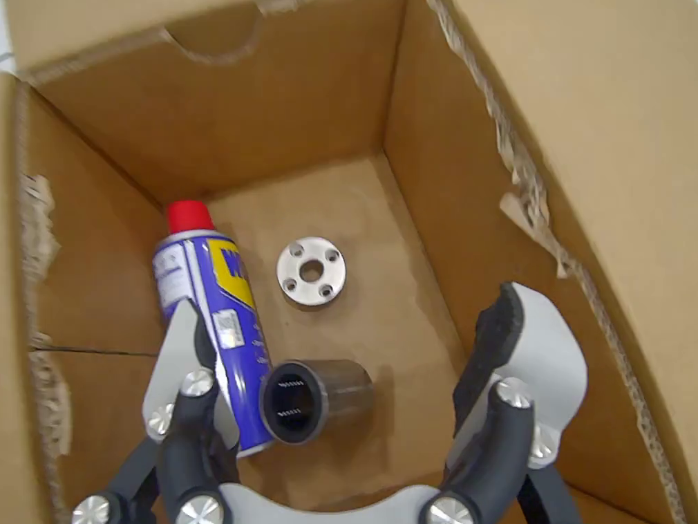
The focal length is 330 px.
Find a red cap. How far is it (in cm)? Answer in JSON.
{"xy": [183, 215], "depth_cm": 24.9}
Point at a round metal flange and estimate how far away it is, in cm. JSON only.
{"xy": [312, 273], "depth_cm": 27.8}
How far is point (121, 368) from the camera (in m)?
0.172
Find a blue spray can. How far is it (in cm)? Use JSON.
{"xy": [199, 265], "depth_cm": 22.5}
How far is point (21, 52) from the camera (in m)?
0.161
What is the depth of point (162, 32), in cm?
17.0
